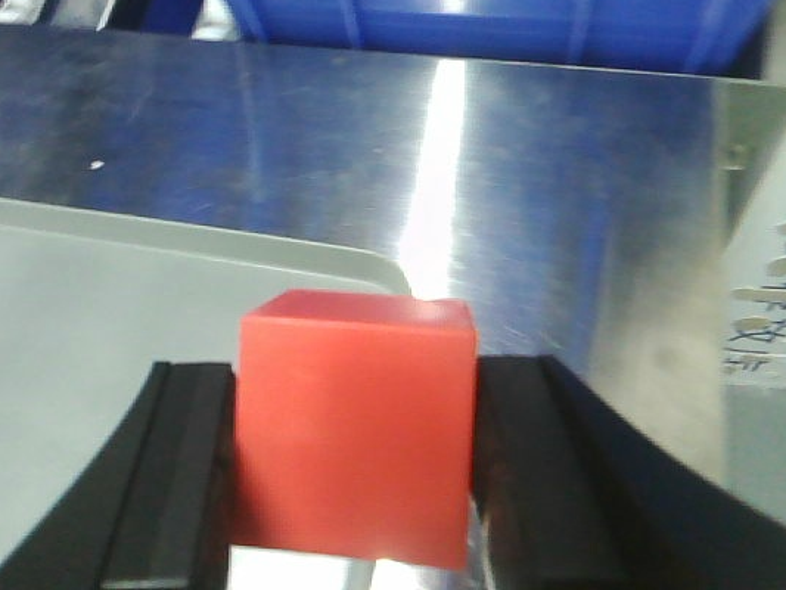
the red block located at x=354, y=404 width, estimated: 3.3 centimetres
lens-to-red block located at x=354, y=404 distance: 10.2 centimetres
